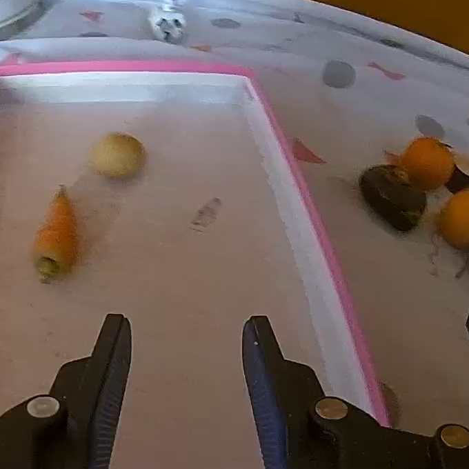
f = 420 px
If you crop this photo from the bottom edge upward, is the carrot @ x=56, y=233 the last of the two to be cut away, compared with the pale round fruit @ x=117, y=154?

No.

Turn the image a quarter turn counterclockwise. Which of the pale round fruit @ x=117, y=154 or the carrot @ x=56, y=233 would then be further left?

The pale round fruit.

